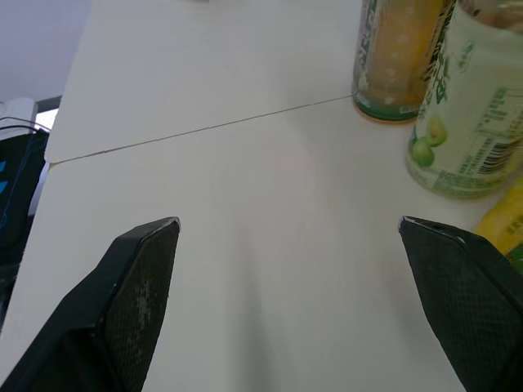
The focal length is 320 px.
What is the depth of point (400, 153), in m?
0.232
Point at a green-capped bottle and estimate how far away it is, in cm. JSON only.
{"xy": [465, 107], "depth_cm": 15.7}
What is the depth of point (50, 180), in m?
0.267
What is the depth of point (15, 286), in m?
0.212
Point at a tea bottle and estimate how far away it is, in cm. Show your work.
Location: (391, 57)
Opposite edges: (355, 52), (429, 62)
Span in the image = sqrt((429 - 355)**2 + (62 - 52)**2) = 75 px
True span ~ 5.2 cm
Distance from the camera = focal length * true span / span in the image = 320 * 5.2 / 75 = 22.2 cm
